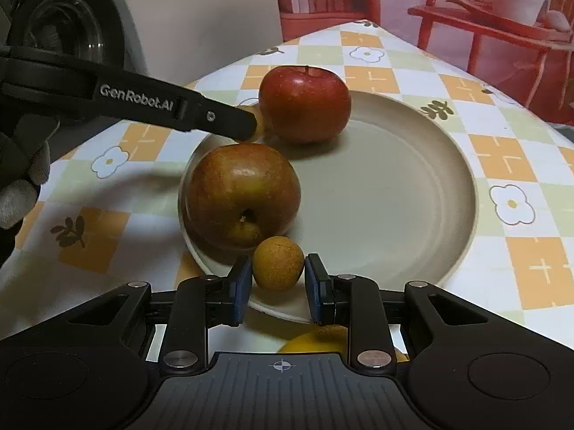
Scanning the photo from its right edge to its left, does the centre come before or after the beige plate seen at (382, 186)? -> after
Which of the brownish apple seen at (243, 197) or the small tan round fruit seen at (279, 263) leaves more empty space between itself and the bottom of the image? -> the brownish apple
